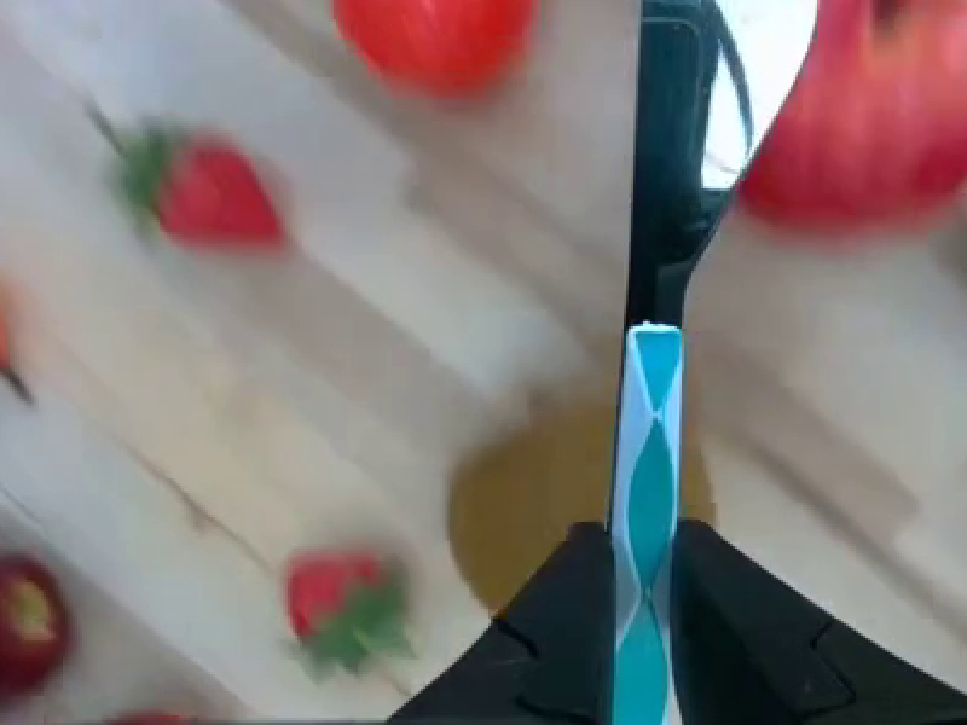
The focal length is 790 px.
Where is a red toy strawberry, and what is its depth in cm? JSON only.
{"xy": [346, 593], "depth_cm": 25.1}
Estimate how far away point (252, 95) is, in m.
0.237
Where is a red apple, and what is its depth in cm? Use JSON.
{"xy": [905, 107], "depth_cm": 15.8}
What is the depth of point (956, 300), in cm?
22.6
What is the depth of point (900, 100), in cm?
15.7
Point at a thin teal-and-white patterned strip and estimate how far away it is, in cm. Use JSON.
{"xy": [646, 486], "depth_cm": 10.0}
